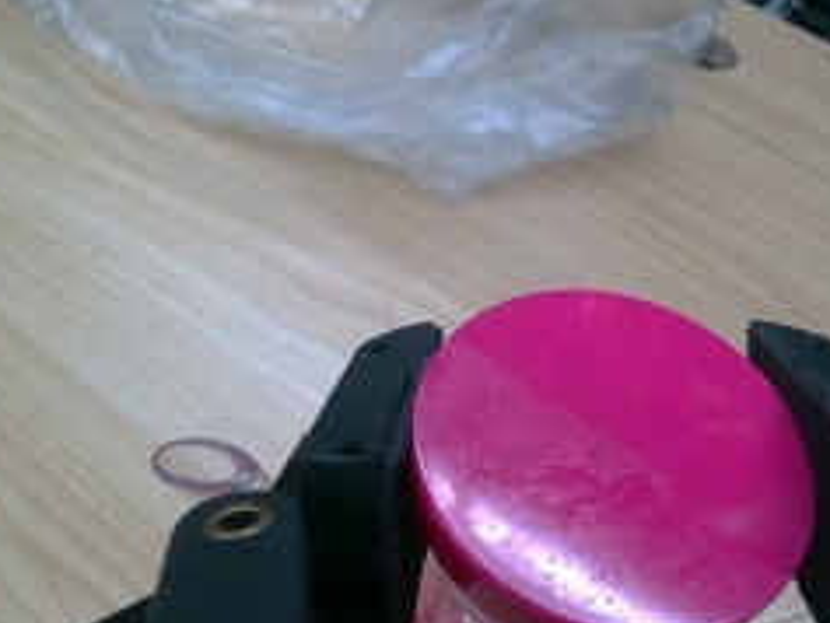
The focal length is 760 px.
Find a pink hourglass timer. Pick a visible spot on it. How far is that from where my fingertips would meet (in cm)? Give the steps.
Where the fingertips would meet: at (584, 373), depth ≈ 11.2 cm
Pink hourglass timer: at (614, 484), depth ≈ 7.4 cm
Ahead = object depth - fingertip depth = 7.4 - 11.2 = -3.8 cm
Right of the fingertips ≈ 0.0 cm
Down from the fingertips ≈ 0.9 cm
Total distance = sqrt(ahead^2 + right^2 + down^2) = sqrt((-3.8)^2 + 0.0^2 + 0.9^2) = 3.9 cm
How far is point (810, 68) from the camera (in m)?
0.45
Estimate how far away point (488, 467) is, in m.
0.07
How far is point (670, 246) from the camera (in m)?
0.31
